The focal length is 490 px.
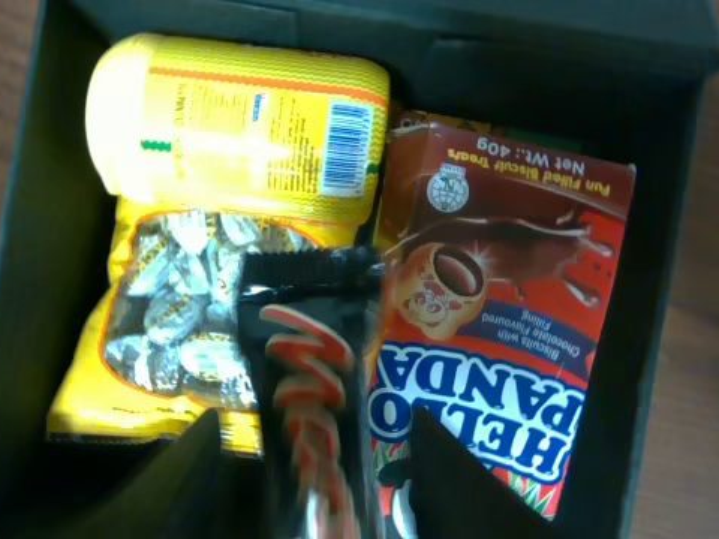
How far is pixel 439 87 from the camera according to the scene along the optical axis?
0.171 metres

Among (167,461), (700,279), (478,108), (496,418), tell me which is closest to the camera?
(167,461)

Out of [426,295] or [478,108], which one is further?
[478,108]

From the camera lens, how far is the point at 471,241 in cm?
13.2

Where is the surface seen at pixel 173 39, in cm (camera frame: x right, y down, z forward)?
(-5.7, -7.0, 14.1)

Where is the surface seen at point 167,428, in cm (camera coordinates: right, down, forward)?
(-7.2, 6.0, 17.5)

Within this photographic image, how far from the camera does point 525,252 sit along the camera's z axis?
0.132m

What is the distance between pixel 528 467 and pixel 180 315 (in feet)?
0.404

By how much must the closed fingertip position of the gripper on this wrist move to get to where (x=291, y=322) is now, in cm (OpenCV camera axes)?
(-0.2, -2.5, -0.5)

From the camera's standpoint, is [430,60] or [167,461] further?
[430,60]

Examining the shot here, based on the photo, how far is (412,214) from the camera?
0.133m

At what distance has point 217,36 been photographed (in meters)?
0.150

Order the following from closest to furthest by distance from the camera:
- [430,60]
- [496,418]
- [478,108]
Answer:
[496,418] → [430,60] → [478,108]

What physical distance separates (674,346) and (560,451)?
0.126m

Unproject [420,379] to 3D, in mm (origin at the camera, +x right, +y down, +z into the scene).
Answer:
(16, 29, 130)

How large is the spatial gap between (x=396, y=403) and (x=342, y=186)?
6.2cm

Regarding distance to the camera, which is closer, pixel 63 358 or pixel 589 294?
pixel 589 294

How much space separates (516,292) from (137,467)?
154mm

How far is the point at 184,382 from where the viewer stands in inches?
6.82

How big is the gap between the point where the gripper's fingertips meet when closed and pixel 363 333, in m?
0.025

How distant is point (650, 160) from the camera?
0.506 feet

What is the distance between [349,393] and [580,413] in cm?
7.6

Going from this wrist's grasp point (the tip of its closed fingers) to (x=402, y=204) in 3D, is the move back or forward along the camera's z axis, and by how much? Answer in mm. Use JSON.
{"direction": "forward", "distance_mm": 41}

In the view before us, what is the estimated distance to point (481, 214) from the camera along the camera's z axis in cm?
13.2

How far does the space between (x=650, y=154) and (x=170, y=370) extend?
174mm

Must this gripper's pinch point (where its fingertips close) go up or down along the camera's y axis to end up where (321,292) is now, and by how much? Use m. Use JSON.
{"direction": "up", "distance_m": 0.030}

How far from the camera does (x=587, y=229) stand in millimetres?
134
